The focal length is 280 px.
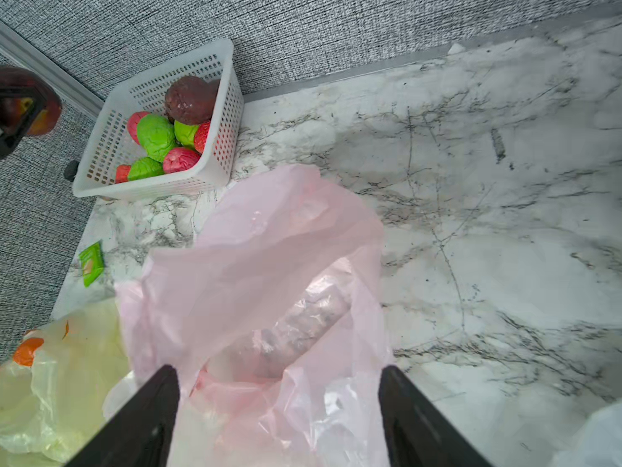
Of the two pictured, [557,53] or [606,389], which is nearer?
[606,389]

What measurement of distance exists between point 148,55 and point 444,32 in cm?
54.1

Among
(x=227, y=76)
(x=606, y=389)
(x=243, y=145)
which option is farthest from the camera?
(x=243, y=145)

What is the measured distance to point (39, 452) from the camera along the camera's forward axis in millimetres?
321

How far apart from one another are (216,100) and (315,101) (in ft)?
0.581

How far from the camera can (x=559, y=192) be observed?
334mm

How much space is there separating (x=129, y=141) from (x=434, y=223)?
614 millimetres

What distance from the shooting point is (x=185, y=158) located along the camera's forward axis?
1.549ft

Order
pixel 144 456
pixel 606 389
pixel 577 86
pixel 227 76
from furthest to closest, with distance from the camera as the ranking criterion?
1. pixel 227 76
2. pixel 577 86
3. pixel 606 389
4. pixel 144 456

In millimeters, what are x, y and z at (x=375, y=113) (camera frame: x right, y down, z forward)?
(98, -176, 453)

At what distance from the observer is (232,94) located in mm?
491

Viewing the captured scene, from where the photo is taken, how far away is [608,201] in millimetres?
319

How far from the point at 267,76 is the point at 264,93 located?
0.033 m

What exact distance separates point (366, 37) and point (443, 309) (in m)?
0.377

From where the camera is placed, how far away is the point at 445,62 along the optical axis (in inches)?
17.17

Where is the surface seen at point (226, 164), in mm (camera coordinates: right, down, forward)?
(-152, -114, 484)

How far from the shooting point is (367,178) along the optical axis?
41.9 centimetres

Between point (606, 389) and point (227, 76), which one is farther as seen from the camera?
point (227, 76)

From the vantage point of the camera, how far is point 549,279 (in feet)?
1.021

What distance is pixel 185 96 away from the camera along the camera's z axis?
1.429ft

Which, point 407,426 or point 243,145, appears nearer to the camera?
point 407,426

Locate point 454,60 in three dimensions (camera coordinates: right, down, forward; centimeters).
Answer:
(20.6, -23.5, 43.2)

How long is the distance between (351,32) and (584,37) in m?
0.284
